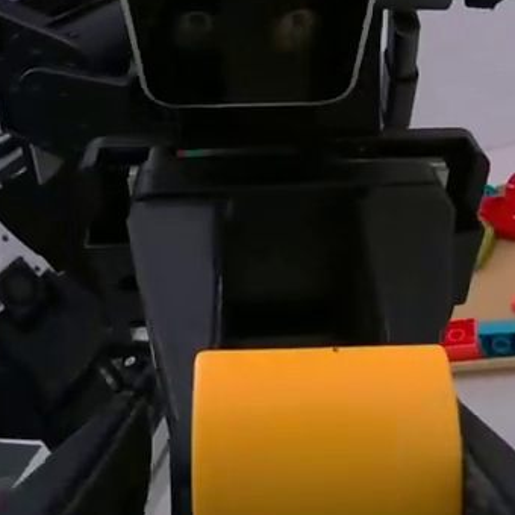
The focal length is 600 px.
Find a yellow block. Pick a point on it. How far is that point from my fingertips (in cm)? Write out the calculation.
Where the fingertips would meet: at (281, 421), depth ~ 9.5 cm
Yellow block: at (327, 458), depth ~ 7.1 cm
Ahead = object depth - fingertip depth = 7.1 - 9.5 = -2.4 cm
Right of the fingertips ~ 0.5 cm
Down from the fingertips ~ -0.4 cm
Total distance = sqrt(ahead**2 + right**2 + down**2) = sqrt((-2.4)**2 + 0.5**2 + (-0.4)**2) = 2.5 cm
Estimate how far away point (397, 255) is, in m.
0.124
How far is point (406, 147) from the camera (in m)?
0.154
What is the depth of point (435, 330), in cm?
11.6
